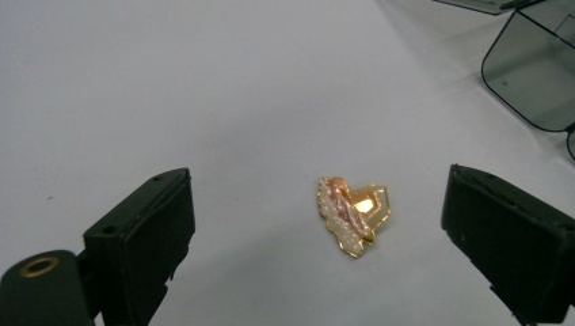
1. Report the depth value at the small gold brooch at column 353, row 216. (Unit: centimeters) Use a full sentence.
In camera coordinates, the small gold brooch at column 353, row 216 has a depth of 13.7 centimeters.
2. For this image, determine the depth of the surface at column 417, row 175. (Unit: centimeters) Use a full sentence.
From the viewpoint of this photo, the surface at column 417, row 175 is 15.2 centimeters away.
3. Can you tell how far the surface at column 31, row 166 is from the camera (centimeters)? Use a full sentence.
Measured from the camera, the surface at column 31, row 166 is 15.7 centimeters away.
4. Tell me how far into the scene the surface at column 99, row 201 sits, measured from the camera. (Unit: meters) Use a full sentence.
From the viewpoint of this photo, the surface at column 99, row 201 is 0.146 meters away.
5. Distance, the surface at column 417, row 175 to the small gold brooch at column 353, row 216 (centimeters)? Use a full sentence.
The direct distance between the surface at column 417, row 175 and the small gold brooch at column 353, row 216 works out to 4.4 centimeters.
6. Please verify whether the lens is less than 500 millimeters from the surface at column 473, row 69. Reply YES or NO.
YES.
